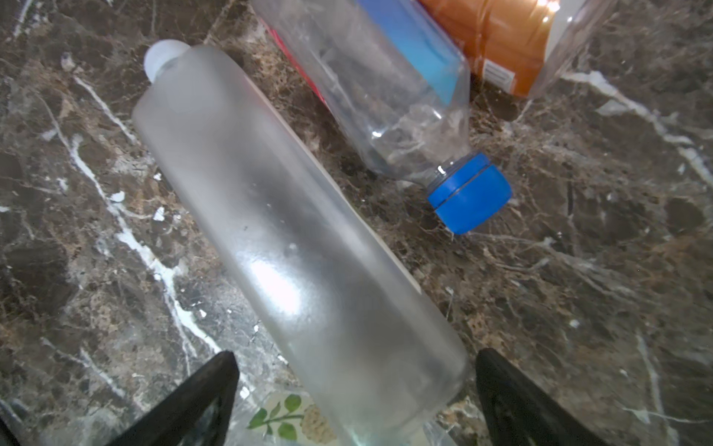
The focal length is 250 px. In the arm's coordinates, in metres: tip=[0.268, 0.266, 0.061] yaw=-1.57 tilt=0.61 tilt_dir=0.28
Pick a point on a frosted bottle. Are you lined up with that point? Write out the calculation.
Frosted bottle: at (285, 251)
Spot straight below the gripper: (369, 324)
Gap right in the picture ≈ -0.026 m
Gap up in the picture ≈ 0.040 m
Picture right, in the arm's axes = (cos(yaw), sin(yaw)) = (cos(-1.57), sin(-1.57)) = (0.001, -1.000)
Picture up, in the arm's axes = (-sin(yaw), cos(yaw)) = (1.000, 0.001)
Move = gap right · picture right + gap up · picture up = -0.026 · (0.001, -1.000) + 0.040 · (1.000, 0.001) = (0.040, 0.026) m
New position = tip + move = (0.268, 0.266) + (0.040, 0.026) = (0.308, 0.292) m
Length of the move = √(0.040² + 0.026²) = 0.048 m
Lined up (within 0.02 m)? 0.048 ≥ 0.02, so no
